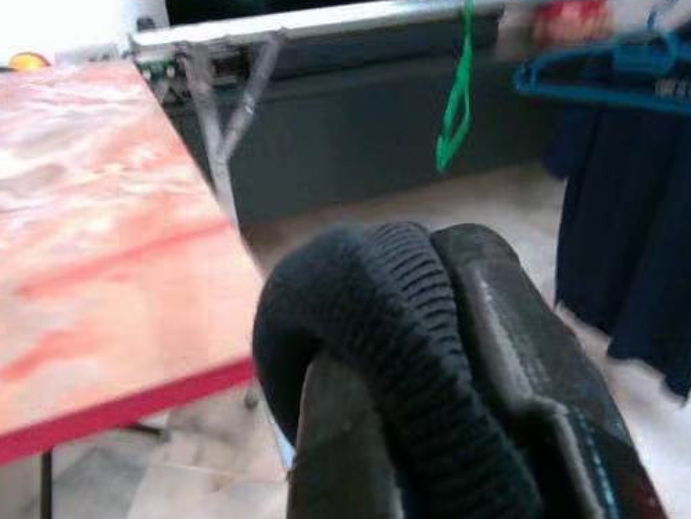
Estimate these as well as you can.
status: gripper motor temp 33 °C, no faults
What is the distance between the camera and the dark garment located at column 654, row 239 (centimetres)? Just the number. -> 93.2
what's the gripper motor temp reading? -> The gripper motor temp is 33 °C.
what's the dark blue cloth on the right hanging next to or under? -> under a blue hanger
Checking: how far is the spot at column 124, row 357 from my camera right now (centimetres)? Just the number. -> 25.4
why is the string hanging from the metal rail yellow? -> it's not yellow, it's green
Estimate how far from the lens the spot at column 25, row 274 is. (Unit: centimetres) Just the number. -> 32.4
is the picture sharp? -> no, it's fairly blurry
